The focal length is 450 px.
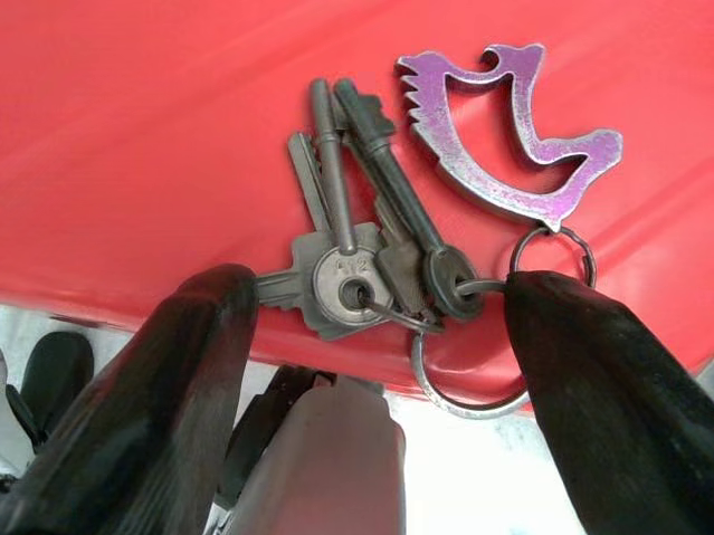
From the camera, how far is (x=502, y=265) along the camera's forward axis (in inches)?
4.03

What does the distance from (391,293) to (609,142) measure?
0.219ft

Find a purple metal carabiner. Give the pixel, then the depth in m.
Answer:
[508,134], 0.115 m

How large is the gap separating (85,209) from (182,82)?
0.131 feet

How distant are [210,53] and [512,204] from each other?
0.287 feet

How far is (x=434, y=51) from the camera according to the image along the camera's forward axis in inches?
4.51

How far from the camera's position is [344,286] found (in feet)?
0.339

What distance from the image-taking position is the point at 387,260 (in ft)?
0.328

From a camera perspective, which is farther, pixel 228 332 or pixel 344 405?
pixel 344 405

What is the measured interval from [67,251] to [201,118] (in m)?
0.047

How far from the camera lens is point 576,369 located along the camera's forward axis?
0.233 feet

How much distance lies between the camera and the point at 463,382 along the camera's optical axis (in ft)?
0.345

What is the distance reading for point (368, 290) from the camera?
0.106 meters

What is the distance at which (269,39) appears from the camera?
11.6cm

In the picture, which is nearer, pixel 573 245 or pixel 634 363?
pixel 634 363

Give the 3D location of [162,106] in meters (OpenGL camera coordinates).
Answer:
(-0.049, 0.041, -0.111)

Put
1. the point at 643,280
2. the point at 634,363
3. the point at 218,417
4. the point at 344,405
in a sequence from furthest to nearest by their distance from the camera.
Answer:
the point at 344,405 > the point at 643,280 > the point at 218,417 > the point at 634,363

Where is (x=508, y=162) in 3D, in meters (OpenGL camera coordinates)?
(0.039, 0.027, -0.115)
